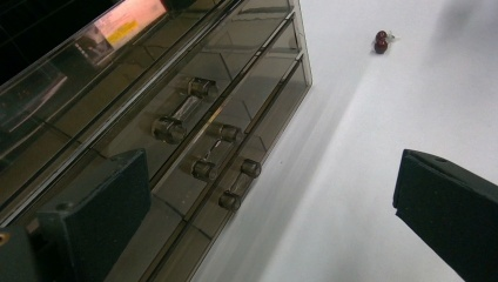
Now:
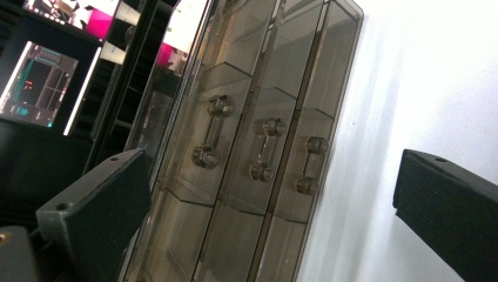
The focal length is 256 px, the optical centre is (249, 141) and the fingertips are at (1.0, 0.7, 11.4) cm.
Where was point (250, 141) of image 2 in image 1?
[200, 139]
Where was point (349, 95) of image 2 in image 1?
[283, 140]
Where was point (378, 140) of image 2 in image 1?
[299, 183]
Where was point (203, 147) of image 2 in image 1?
[171, 119]
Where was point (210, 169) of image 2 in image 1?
[170, 144]
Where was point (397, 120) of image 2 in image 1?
[318, 172]
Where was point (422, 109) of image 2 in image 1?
[338, 170]
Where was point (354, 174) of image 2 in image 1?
[271, 204]
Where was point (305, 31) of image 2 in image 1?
[277, 73]
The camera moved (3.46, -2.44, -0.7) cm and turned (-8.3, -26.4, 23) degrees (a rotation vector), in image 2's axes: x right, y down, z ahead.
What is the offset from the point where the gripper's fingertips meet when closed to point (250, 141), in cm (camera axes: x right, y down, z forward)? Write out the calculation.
Match in image 1: (200, 139)
Lens distortion: small
With the camera's turn undone = (200, 139) rotated by (8.3, 26.4, -23) degrees = (313, 97)
Parallax in x = 313 - 250 = 63 px
Pixels from centre = 313 - 249 = 64 px
Depth = (focal length * move right - pixels from centre * move ahead) / parallax = (256 * 3.46 - 64 * (-0.7)) / 63 = (885.76 - (-44.8)) / 63 = 930.56 / 63 = 14.8 cm
Right of the camera = (x - centre x) * depth / focal length = (250 - 249) * 14.8 / 256 = 0.1 cm
Down from the camera = (y - centre y) * depth / focal length = (141 - 141) * 14.8 / 256 = 0.0 cm
Offset = (right, down, depth) - fingertips = (0.1, 0.0, 14.8) - (1.0, 0.7, 11.4) = (-0.9, -0.7, 3.4) cm
Between the fingers? no
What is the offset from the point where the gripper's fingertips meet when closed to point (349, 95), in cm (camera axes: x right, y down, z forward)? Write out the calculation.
Match in image 1: (283, 140)
Lens distortion: small
With the camera's turn undone = (283, 140) rotated by (8.3, 26.4, -23) degrees = (407, 56)
Parallax in x = 407 - 349 = 58 px
Pixels from centre = 407 - 249 = 158 px
Depth = (focal length * move right - pixels from centre * move ahead) / parallax = (256 * 3.46 - 158 * (-0.7)) / 58 = (885.76 - (-110.6)) / 58 = 996.36 / 58 = 17.2 cm
Right of the camera = (x - centre x) * depth / focal length = (349 - 249) * 17.2 / 256 = 6.7 cm
Down from the camera = (y - centre y) * depth / focal length = (95 - 141) * 17.2 / 256 = -3.1 cm
Offset = (right, down, depth) - fingertips = (6.7, -3.1, 17.2) - (1.0, 0.7, 11.4) = (5.7, -3.8, 5.8) cm
Between the fingers? no
